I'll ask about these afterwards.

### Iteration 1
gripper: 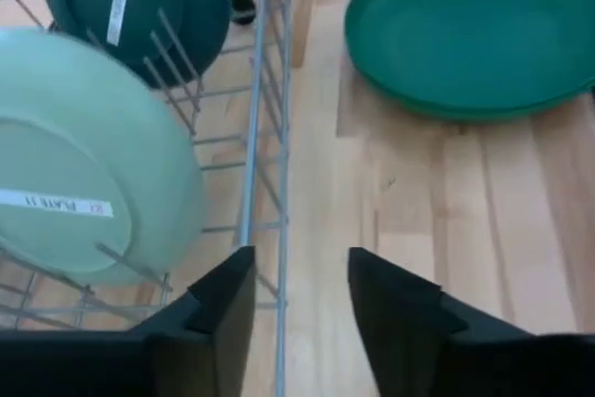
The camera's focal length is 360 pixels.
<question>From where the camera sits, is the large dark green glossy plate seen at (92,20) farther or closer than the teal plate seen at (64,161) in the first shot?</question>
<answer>Farther.</answer>
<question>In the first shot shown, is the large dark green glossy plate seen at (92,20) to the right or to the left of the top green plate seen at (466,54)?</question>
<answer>Left.</answer>

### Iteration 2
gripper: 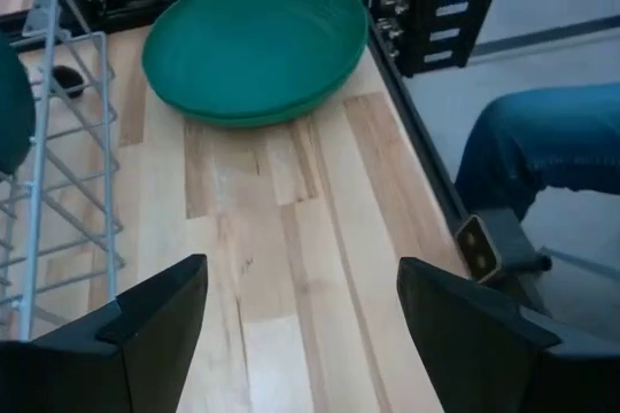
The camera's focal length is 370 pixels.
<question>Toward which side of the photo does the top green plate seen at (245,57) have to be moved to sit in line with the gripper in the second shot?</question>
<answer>Right.</answer>
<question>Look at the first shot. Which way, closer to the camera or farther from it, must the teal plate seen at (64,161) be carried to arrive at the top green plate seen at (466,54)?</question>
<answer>Farther.</answer>
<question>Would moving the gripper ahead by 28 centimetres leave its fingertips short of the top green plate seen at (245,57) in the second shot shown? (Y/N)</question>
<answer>Y.</answer>
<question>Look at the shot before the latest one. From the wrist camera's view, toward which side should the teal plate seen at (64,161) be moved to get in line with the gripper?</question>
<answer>Right.</answer>
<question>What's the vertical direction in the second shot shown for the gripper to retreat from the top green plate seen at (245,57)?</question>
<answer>Down.</answer>
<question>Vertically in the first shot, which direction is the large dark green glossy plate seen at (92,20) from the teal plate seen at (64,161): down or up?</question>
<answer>Up.</answer>
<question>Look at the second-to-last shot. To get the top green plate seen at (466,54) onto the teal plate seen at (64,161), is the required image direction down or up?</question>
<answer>Down.</answer>
